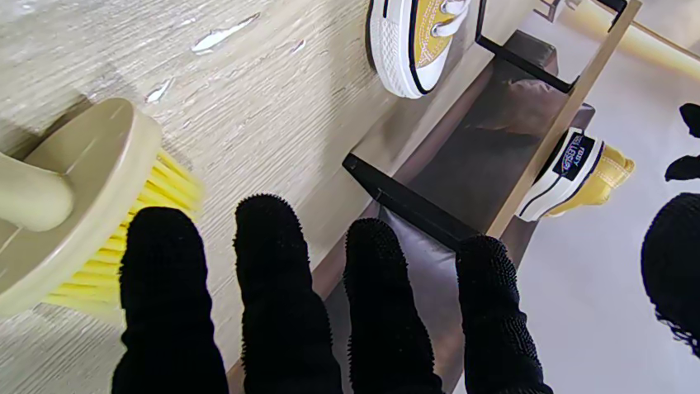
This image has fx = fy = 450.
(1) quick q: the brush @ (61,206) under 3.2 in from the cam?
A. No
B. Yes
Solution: A
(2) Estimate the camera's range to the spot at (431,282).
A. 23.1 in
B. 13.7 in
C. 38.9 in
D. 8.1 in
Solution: A
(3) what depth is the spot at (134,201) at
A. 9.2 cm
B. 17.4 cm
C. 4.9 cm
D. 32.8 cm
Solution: B
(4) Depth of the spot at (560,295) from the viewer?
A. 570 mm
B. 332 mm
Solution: A
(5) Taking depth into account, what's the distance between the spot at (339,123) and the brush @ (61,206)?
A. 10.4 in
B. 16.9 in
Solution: A
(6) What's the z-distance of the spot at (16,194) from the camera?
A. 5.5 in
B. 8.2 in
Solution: A
